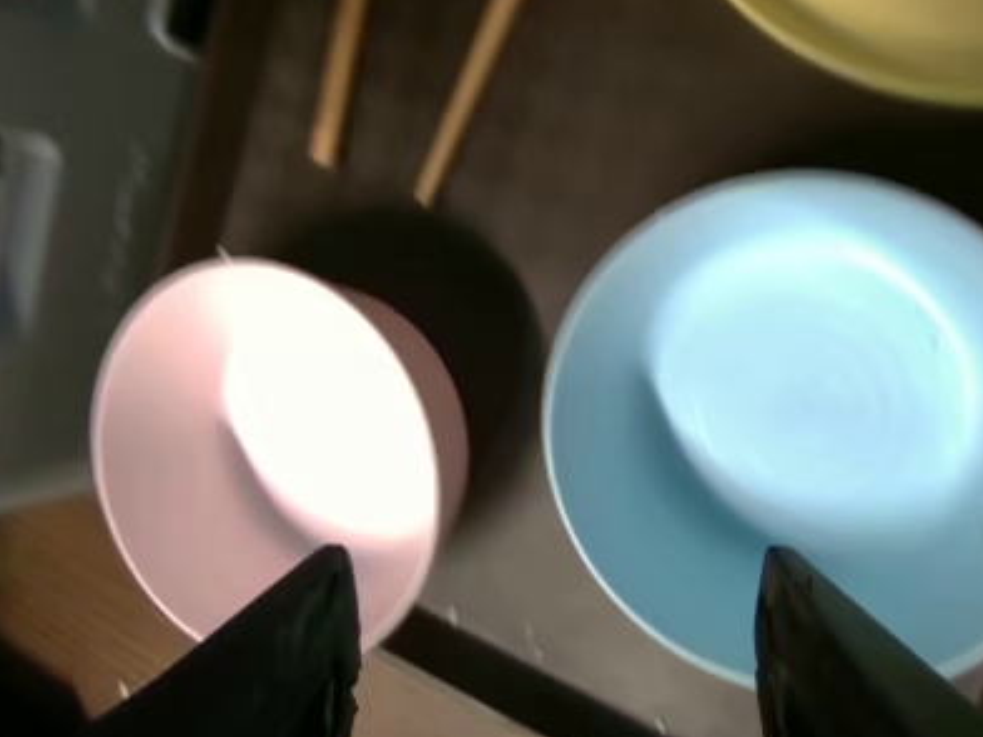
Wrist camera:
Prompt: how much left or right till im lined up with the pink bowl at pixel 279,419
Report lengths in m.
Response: 0.095 metres to the left

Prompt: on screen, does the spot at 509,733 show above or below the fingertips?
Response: below

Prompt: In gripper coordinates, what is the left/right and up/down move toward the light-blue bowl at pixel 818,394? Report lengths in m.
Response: 0.075 metres to the right, 0.041 metres down

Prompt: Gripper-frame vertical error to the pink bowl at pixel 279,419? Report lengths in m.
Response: 0.079 metres down

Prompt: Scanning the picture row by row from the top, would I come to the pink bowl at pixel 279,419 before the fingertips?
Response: yes

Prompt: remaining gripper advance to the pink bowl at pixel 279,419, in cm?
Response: approximately 17.2 centimetres

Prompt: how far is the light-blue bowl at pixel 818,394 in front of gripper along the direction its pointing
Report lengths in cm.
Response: approximately 12.5 centimetres

